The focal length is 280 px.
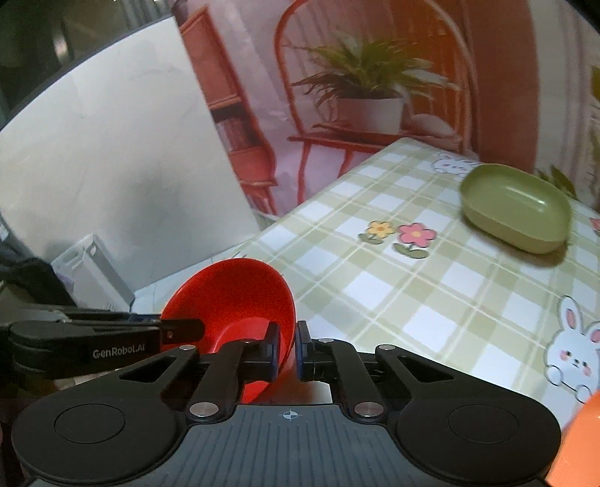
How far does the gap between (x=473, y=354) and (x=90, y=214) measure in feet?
4.204

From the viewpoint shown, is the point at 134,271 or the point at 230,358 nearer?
the point at 230,358

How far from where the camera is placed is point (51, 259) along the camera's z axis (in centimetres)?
100.1

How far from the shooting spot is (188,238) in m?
1.155

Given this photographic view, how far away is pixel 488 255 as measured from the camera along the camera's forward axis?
228mm

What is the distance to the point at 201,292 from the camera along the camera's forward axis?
203 mm

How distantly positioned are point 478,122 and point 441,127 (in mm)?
78

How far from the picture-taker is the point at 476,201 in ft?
0.906

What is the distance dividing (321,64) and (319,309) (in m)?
0.495

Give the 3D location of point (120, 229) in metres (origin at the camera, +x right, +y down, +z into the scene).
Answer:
(-0.707, -0.134, 1.043)

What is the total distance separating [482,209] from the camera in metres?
0.267

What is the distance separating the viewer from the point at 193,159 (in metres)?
0.957

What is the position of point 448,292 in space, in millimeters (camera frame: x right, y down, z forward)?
(142, 28, 216)

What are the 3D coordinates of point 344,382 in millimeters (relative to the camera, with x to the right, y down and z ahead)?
(15, 32, 68)

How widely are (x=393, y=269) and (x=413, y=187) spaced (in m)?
0.158

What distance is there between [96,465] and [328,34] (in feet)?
1.963

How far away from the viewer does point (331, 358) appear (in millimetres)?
92

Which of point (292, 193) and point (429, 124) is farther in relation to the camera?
point (292, 193)

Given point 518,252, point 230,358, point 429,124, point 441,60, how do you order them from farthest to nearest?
point 429,124
point 441,60
point 518,252
point 230,358

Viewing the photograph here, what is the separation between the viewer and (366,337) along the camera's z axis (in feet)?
0.688

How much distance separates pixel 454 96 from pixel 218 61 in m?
0.584

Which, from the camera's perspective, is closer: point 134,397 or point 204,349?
point 134,397

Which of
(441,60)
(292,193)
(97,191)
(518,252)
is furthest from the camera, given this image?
(97,191)
